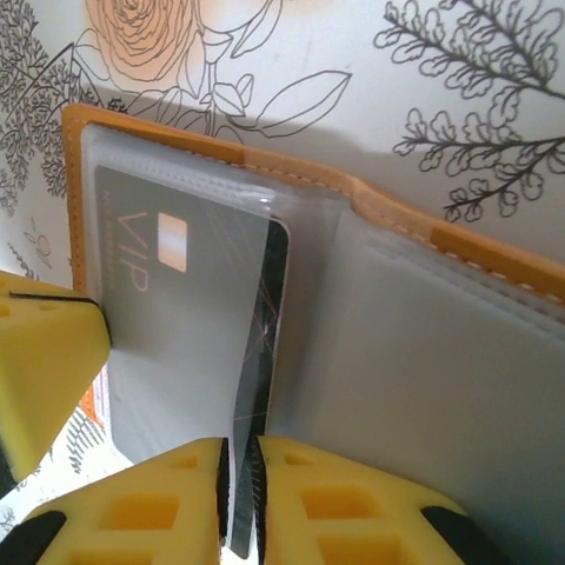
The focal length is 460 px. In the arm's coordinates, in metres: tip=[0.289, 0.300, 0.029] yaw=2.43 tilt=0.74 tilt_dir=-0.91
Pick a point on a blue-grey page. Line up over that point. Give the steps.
Blue-grey page: pixel (444, 387)
Where the gripper would land: (255, 446)
Offset right in the picture: about 0.035 m
Offset up in the picture: about 0.026 m
Picture right, in the arm's axes = (cos(yaw), sin(yaw)) = (cos(2.43), sin(2.43)) = (-0.757, 0.653)
Picture up, in the arm's axes = (-sin(yaw), cos(yaw)) = (-0.653, -0.757)
Move = offset right * picture right + offset up * picture up = 0.035 * (-0.757, 0.653) + 0.026 * (-0.653, -0.757) = (-0.043, 0.003) m
Target = tip + move = (0.289, 0.300) + (-0.043, 0.003) = (0.246, 0.303) m
Length of the move = sqrt((-0.043)^2 + 0.003^2) = 0.043 m
Already lined up (within 0.02 m)? 0.043 >= 0.02, so no
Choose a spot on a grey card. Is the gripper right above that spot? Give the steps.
Grey card: pixel (173, 318)
Where the gripper would land: (255, 446)
Offset right in the picture: about -0.024 m
Offset up in the picture: about 0.023 m
Picture right, in the arm's axes = (cos(yaw), sin(yaw)) = (cos(2.43), sin(2.43)) = (-0.757, 0.653)
Picture up, in the arm's axes = (-sin(yaw), cos(yaw)) = (-0.653, -0.757)
Move = offset right * picture right + offset up * picture up = -0.024 * (-0.757, 0.653) + 0.023 * (-0.653, -0.757) = (0.003, -0.033) m
Target = tip + move = (0.289, 0.300) + (0.003, -0.033) = (0.292, 0.267) m
Length of the move = sqrt(0.003^2 + (-0.033)^2) = 0.033 m
Lined up (within 0.02 m)? 0.033 >= 0.02, so no
